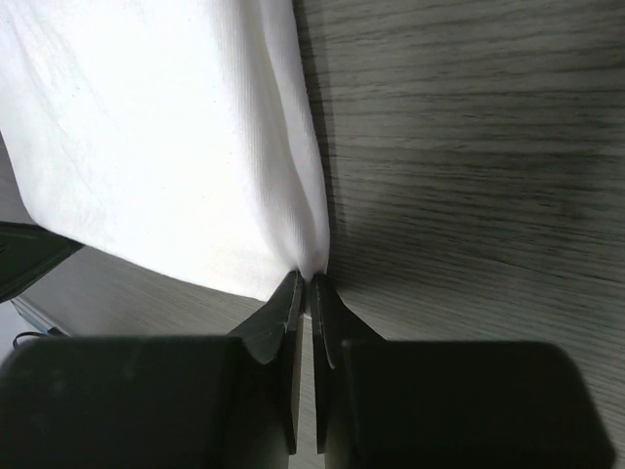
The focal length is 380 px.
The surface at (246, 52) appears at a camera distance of 4.4 in.
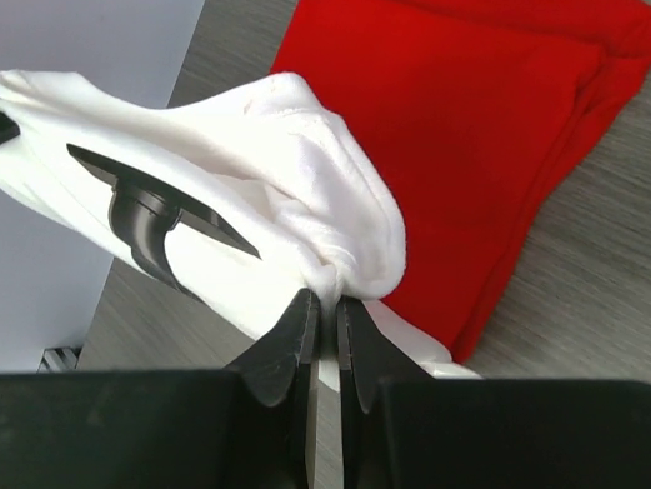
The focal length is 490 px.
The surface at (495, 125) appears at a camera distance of 10.6 in.
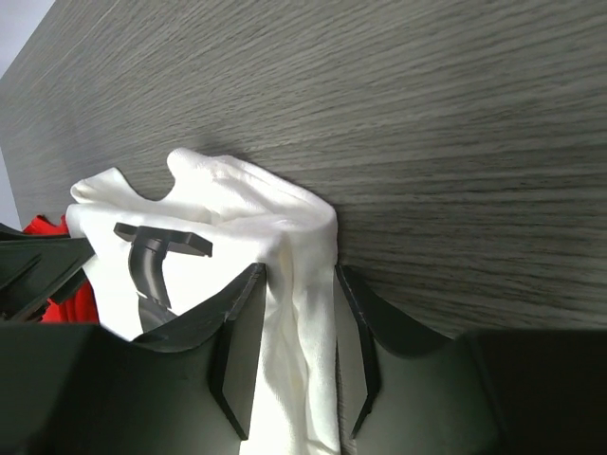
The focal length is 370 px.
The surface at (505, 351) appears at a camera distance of 1.3 in.
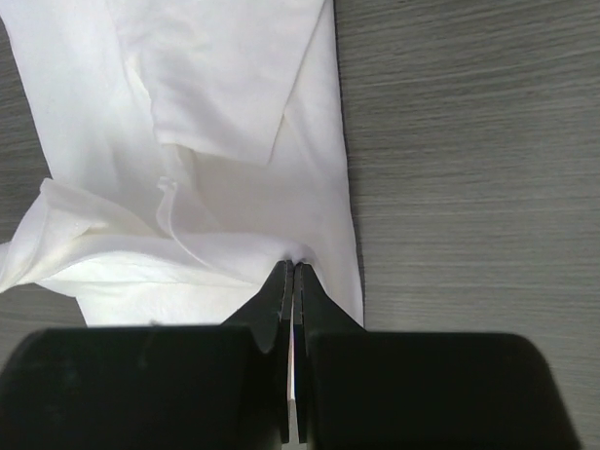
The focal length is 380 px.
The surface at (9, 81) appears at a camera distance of 11.0 in.
